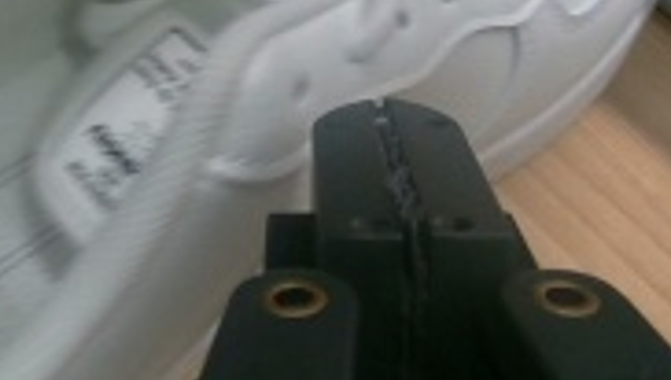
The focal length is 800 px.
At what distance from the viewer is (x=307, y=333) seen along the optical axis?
0.224ft

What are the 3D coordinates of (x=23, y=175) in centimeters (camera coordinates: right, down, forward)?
(-7.3, -0.4, 18.7)

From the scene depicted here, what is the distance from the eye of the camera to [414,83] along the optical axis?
17.0 centimetres

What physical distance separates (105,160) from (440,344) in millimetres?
116

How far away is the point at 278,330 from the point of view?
2.71 inches

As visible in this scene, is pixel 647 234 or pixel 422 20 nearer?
pixel 422 20

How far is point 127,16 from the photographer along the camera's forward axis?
0.598ft

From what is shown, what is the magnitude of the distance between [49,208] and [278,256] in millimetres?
109

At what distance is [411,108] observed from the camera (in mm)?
128

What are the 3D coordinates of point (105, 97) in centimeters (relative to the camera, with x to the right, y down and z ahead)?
(-5.2, -2.1, 17.9)

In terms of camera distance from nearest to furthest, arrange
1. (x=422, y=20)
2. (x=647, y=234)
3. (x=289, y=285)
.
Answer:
1. (x=289, y=285)
2. (x=422, y=20)
3. (x=647, y=234)

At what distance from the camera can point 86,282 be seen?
0.428 feet

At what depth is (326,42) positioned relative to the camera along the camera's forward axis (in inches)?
6.25

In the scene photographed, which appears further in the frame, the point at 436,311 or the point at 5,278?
the point at 5,278

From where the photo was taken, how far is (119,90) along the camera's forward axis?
0.179m

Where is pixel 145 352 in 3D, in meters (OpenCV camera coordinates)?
(-0.035, 0.029, 0.147)

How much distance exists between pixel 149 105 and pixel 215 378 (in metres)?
0.123

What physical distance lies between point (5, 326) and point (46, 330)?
0.058 metres

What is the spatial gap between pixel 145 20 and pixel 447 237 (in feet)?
0.405

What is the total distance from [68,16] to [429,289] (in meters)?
0.134

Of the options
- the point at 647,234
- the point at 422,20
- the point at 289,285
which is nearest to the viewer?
the point at 289,285

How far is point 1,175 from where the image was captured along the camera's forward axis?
186 mm
